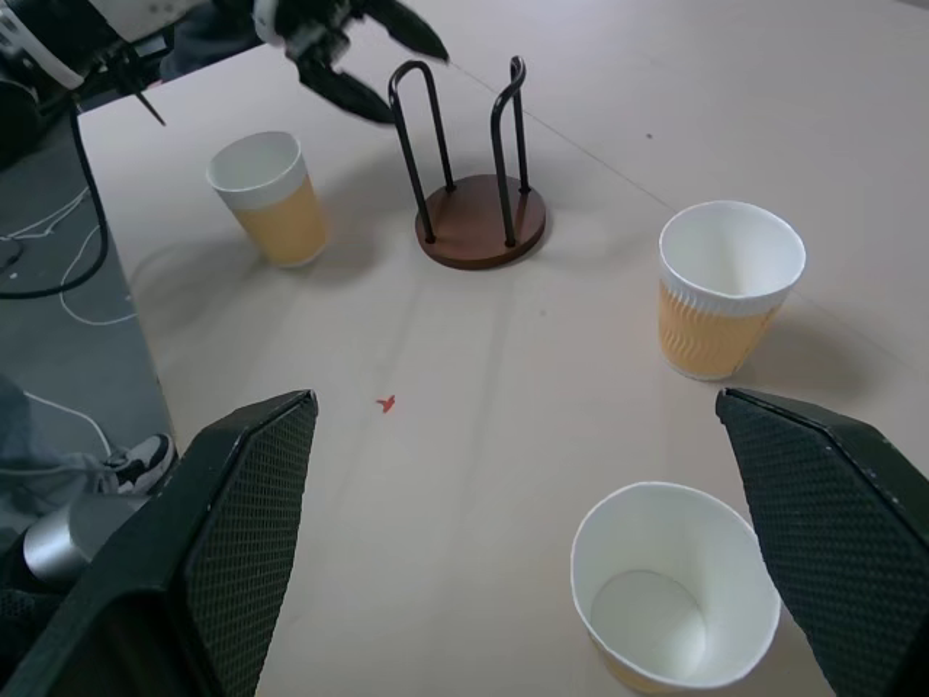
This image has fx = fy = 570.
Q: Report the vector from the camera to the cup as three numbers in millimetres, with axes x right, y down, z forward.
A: (160, -51, 329)
